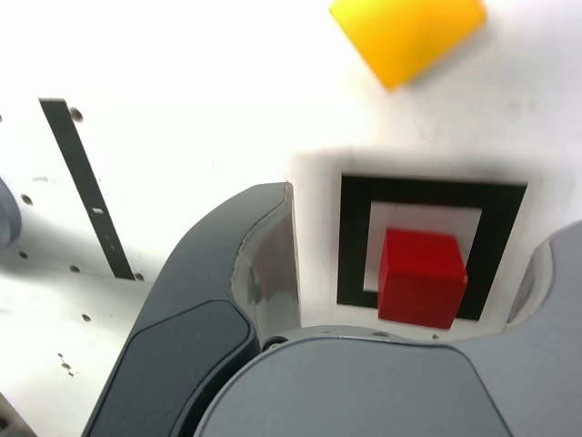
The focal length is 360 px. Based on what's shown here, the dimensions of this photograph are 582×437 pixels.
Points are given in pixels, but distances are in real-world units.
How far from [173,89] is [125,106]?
0.036 metres

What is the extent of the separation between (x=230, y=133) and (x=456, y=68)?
121mm

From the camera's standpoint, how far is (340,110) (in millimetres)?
186

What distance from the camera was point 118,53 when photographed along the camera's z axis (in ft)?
0.639

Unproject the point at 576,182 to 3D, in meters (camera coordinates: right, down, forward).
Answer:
(0.147, -0.019, 0.179)

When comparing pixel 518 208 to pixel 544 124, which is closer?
pixel 544 124

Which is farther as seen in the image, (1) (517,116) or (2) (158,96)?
(2) (158,96)

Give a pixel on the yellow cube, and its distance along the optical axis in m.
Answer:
(407,32), 0.125 m

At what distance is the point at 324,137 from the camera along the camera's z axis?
0.642ft

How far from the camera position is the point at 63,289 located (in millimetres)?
330

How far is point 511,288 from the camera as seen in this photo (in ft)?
0.727

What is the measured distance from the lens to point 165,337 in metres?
0.069

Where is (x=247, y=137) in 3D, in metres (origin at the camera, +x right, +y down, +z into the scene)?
(-0.023, -0.047, 0.206)

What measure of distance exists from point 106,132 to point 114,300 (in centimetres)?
16.8

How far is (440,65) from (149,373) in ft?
0.561

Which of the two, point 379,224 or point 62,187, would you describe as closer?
point 379,224

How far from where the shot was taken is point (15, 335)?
1.315ft

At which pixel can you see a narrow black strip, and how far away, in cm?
[86, 187], 25.3 cm

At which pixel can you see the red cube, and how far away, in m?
(420, 279), 0.182 m

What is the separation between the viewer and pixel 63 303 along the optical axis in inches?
13.50
